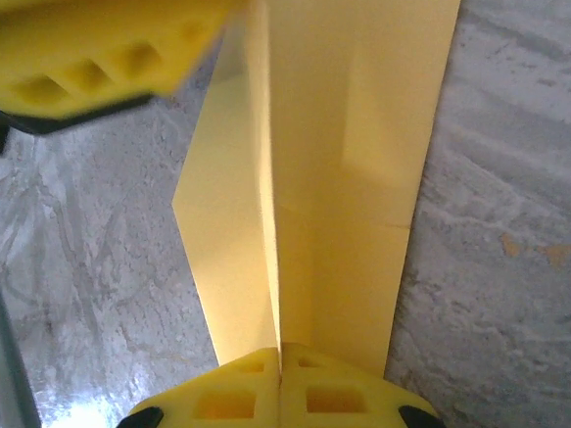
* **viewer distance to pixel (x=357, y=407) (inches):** 3
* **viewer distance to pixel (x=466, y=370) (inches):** 3
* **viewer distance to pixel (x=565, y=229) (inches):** 3
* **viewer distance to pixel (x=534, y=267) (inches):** 3
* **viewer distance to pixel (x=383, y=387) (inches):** 3
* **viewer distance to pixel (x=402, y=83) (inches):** 4
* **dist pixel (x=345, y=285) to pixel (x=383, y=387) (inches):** 1
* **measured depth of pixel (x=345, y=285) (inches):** 4
